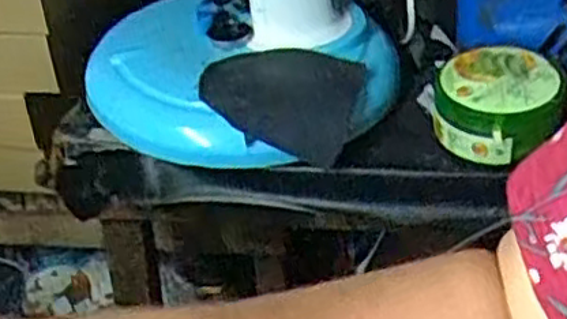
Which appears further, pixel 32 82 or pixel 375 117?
pixel 32 82

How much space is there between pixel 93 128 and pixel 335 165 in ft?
0.757

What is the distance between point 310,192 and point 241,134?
8.2cm

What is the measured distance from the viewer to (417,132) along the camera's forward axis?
0.749 metres

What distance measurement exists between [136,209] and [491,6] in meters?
0.366

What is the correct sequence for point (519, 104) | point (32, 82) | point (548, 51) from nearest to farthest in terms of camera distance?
point (519, 104) < point (548, 51) < point (32, 82)

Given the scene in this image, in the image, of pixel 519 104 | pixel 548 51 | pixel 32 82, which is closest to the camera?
pixel 519 104

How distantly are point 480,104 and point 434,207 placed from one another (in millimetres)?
94

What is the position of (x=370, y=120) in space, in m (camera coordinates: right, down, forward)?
(0.077, -0.034, 0.741)

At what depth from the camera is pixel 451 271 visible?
351mm

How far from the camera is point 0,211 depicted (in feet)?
3.452

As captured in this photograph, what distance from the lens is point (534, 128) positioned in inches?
26.49

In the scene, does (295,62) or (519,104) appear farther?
(295,62)

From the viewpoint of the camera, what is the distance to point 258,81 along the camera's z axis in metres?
0.749

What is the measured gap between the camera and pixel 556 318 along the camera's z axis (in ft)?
1.024

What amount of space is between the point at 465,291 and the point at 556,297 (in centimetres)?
4.1

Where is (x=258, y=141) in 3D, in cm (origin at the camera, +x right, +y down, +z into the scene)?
(-2.1, -1.5, 69.6)

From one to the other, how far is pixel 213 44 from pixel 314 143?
0.153 m

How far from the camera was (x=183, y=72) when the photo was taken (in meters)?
0.744

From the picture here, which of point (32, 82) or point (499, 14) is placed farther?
point (32, 82)

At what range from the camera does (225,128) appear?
0.712m

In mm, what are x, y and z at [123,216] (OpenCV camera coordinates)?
(-154, 54, 790)

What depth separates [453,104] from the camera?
2.234ft
